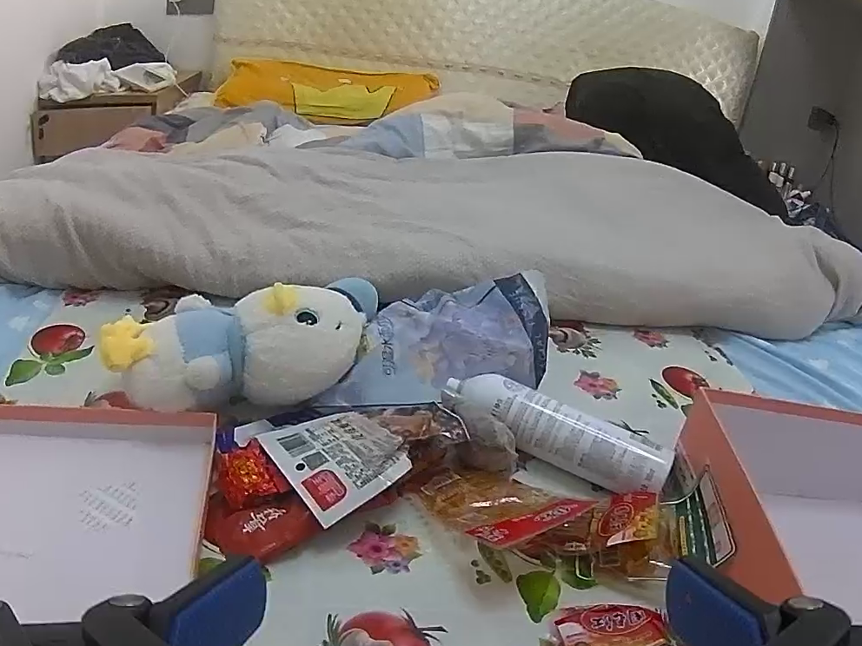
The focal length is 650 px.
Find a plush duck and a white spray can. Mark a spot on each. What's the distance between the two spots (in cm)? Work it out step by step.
Plush duck: pixel (288, 342), depth: about 55.3 cm
White spray can: pixel (553, 432), depth: about 59.9 cm
Offset across the image: about 25.0 cm
Depth offset = 59.9 - 55.3 = 4.6 cm
Total distance = sqrt(offset across the image^2 + depth offset^2) = sqrt(25.0^2 + 4.6^2) = 25.4 cm
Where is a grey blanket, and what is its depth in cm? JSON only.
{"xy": [631, 240], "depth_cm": 93.7}
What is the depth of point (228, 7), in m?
1.684
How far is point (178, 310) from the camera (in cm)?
58.5
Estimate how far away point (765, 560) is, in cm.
41.9
